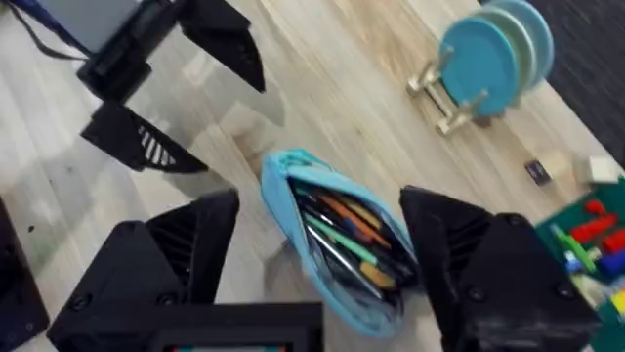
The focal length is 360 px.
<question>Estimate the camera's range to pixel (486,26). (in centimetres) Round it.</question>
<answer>38 cm</answer>
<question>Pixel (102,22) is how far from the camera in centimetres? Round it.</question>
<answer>28 cm</answer>
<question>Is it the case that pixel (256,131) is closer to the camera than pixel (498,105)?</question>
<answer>no</answer>
